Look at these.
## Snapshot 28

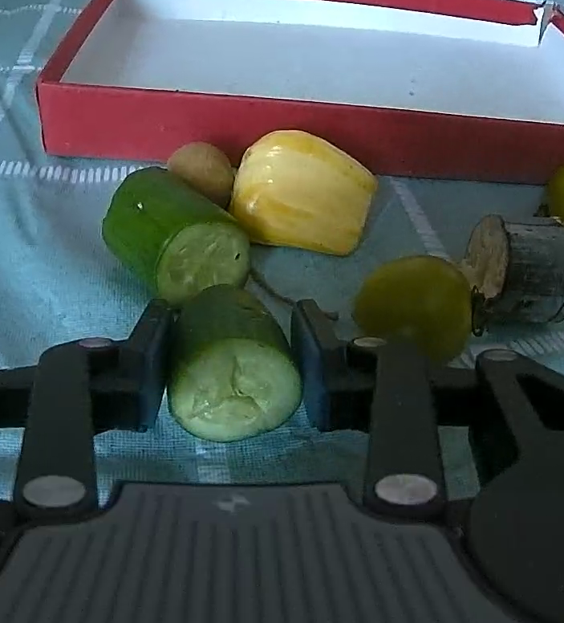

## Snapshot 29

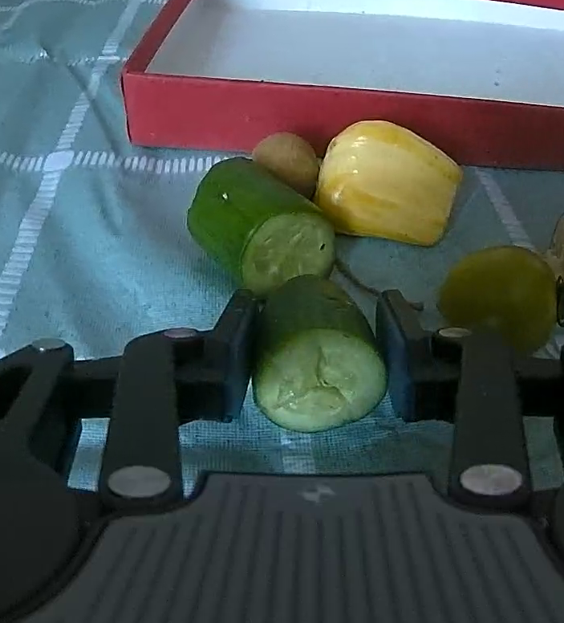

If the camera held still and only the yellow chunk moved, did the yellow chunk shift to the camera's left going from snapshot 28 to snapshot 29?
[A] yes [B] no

B

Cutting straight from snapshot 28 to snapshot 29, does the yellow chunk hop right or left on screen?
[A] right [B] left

A

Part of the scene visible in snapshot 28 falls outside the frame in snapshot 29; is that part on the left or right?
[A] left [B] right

B

